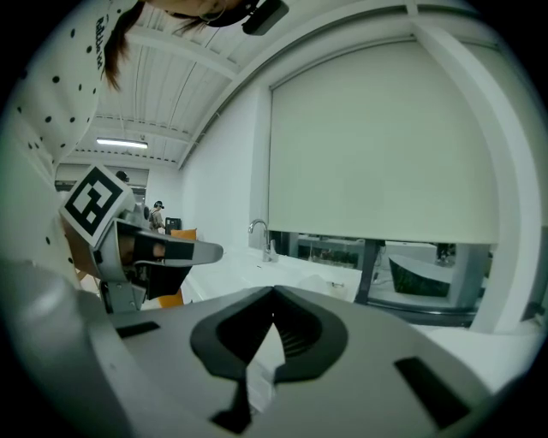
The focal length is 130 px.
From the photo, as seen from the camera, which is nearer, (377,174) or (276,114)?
(377,174)

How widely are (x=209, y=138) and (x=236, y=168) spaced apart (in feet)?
4.20

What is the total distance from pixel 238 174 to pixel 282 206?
50.2cm

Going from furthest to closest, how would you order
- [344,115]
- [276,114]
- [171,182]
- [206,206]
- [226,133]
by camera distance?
1. [171,182]
2. [206,206]
3. [226,133]
4. [276,114]
5. [344,115]

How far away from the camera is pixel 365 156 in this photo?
1.973ft

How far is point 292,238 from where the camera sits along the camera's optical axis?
1393mm

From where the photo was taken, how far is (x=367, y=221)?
0.61 meters

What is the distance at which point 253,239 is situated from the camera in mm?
1016

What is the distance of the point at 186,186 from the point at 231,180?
7.391 ft

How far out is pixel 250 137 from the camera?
1.01 metres

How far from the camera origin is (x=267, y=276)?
0.67 meters

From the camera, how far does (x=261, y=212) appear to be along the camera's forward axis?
1071 mm

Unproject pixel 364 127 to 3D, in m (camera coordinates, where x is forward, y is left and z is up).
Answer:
(0.583, -0.527, 0.552)

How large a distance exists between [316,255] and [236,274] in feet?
3.20

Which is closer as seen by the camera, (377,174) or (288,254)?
(377,174)

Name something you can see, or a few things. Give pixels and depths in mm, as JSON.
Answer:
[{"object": "tap", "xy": [267, 254], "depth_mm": 748}]

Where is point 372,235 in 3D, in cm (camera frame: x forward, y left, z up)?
(58.7, -51.3, -8.2)

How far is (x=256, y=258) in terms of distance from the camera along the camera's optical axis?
2.686 ft
